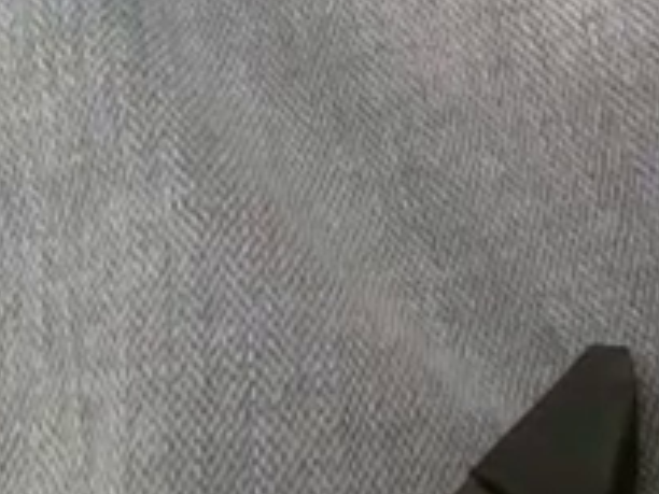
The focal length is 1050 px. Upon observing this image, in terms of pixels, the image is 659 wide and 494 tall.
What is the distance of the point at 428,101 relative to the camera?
0.130 m

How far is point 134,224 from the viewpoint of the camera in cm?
14.8

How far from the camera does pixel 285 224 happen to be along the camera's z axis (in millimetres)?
138

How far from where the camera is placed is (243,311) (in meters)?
0.137

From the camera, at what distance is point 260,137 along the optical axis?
0.142 meters

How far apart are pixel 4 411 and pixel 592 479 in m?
0.093

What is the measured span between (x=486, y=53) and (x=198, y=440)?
0.059 meters

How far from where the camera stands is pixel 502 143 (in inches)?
4.89

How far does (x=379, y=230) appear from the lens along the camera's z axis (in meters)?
0.132

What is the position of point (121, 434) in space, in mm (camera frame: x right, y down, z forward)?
(-24, 23, 138)

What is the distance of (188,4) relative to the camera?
0.151 metres

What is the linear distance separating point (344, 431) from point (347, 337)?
0.011 m

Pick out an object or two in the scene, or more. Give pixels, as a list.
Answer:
- flat denim [650, 292]

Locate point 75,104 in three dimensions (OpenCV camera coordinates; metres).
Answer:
(-0.034, -0.020, 0.156)
